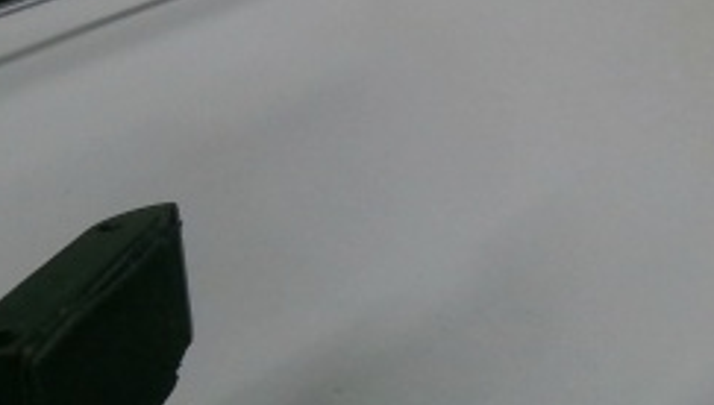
Please tell me the depth of the spot at pixel <615, 33> as seen from the camera.
=> roughly 20.5 cm
Please tell me the depth of the spot at pixel <195, 359> as seen from the camera.
=> roughly 13.9 cm
Please tell me the depth of the spot at pixel <295, 80> as seen from the camera.
=> roughly 18.8 cm
Please tell me the depth of the spot at pixel <63, 192> as seen from the camera.
=> roughly 16.3 cm
Please tell me the depth of the spot at pixel <480, 133> as seen from the camera.
=> roughly 17.8 cm
Please tell me the depth of the spot at pixel <365, 10> as seen from the camera.
=> roughly 20.7 cm
Determine whether the spot at pixel <547, 371> is positioned at a distance of less than 20 cm from the camera.
=> yes
